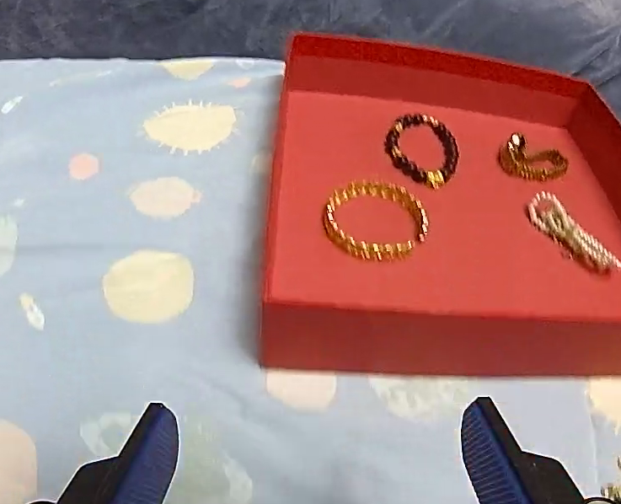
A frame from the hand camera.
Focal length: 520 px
- Depth of the spot at pixel column 139, row 238 from the viewer? Use millimeters. Just the number.
= 265
- How far away from the viewer does the spot at pixel column 84, row 21 sit? Use millimeters. Just the number.
= 764
- Estimate the camera's range to the spot at pixel column 504, row 227. Use millimeters. Just the number.
= 303
- Which one is closer to the lens, the spot at pixel column 363, row 488 or the spot at pixel column 186, row 135, in this image?
= spot at pixel column 363, row 488
- If I'm looking through this camera, how far away is the spot at pixel column 476, row 321? Use millimeters. Just the number.
= 195
- How far is the spot at pixel column 84, row 21 located from the spot at pixel column 141, row 460? Use millimeters. Just the number.
= 871
